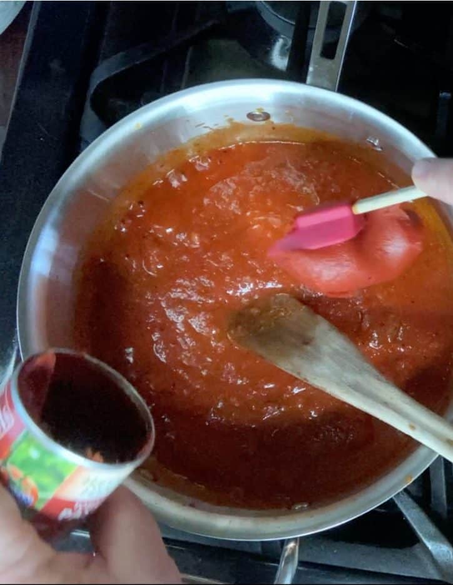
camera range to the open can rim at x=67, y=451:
14 inches
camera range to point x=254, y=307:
20 inches
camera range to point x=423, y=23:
22 inches
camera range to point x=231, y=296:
20 inches
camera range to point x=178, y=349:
20 inches
